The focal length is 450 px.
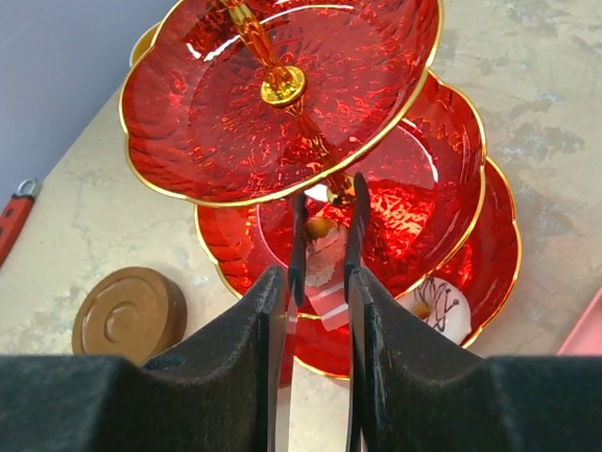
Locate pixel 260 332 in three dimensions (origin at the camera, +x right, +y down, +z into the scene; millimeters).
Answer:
(-8, 21, 91)

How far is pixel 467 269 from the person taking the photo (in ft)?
1.170

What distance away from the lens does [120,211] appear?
556mm

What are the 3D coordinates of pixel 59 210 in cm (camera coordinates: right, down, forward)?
(-31.0, -2.0, 59.7)

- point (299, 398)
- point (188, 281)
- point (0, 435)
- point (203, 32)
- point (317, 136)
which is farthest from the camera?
point (188, 281)

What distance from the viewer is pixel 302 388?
38.3cm

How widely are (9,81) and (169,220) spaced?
303mm

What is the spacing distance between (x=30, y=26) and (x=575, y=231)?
67.7 cm

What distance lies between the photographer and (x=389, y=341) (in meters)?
0.083

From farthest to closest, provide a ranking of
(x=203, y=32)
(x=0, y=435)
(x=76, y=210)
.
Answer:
(x=76, y=210)
(x=203, y=32)
(x=0, y=435)

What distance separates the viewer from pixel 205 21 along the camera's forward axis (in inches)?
9.71

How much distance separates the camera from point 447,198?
0.267 metres

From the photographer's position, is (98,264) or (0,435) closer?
(0,435)

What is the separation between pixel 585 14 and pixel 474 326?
359 millimetres

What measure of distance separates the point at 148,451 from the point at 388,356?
47mm

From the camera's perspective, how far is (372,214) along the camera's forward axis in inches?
10.72

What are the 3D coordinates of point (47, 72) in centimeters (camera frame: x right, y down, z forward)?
(-34.6, -21.0, 63.4)

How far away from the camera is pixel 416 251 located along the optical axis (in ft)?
0.840

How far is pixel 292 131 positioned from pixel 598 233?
0.286 meters

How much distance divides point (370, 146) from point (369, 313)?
8.3 centimetres

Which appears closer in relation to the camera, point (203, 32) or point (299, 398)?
point (203, 32)

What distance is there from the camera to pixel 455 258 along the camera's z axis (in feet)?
1.179

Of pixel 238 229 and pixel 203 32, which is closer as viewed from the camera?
pixel 203 32
